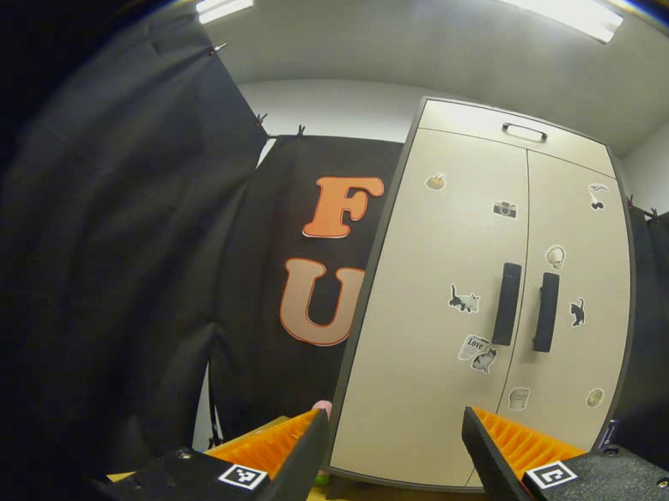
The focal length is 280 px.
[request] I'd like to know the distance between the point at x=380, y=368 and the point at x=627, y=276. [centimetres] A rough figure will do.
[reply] approx 52 cm
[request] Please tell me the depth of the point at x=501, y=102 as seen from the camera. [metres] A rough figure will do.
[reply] Roughly 1.12 m.
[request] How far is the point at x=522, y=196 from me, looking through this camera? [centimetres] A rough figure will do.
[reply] 42 cm, roughly.
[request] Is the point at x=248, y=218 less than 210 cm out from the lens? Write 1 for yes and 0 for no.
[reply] 1
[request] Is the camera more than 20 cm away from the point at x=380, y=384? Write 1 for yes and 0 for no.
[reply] 1
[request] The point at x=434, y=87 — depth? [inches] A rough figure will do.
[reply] I'd say 47 in.
